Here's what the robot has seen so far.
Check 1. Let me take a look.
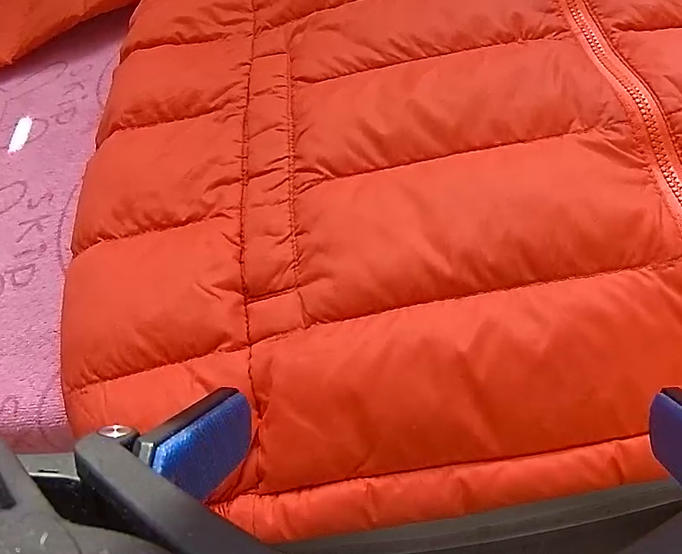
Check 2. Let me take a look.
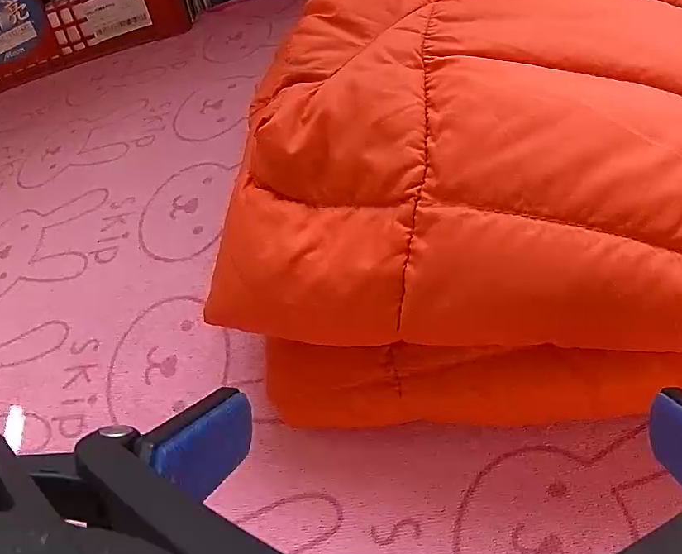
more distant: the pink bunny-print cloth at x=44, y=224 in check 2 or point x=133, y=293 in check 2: the pink bunny-print cloth at x=44, y=224 in check 2
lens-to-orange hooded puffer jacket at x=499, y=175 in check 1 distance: 19.5 centimeters
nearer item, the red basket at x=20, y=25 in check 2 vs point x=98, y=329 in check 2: point x=98, y=329 in check 2
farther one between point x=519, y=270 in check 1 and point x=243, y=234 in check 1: point x=243, y=234 in check 1
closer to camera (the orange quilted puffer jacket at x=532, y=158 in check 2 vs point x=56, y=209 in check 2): the orange quilted puffer jacket at x=532, y=158 in check 2
